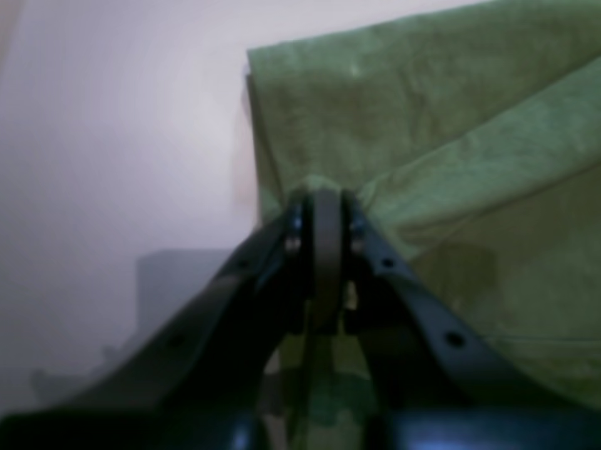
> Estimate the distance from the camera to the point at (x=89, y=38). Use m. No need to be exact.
0.15 meters
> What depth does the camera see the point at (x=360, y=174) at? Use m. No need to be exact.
0.13 meters
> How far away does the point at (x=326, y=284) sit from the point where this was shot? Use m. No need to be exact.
0.10 meters
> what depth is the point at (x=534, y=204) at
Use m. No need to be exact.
0.13 meters
